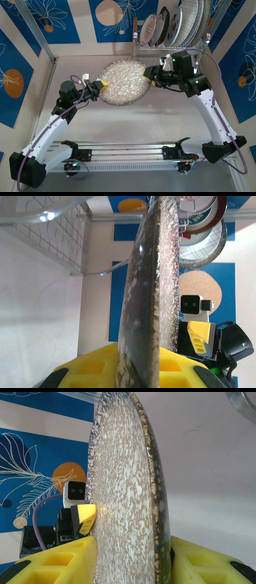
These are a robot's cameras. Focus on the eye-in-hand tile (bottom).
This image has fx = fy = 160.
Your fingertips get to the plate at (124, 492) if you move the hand 5 millimeters to the left, 2 millimeters up and 63 millimeters forward.
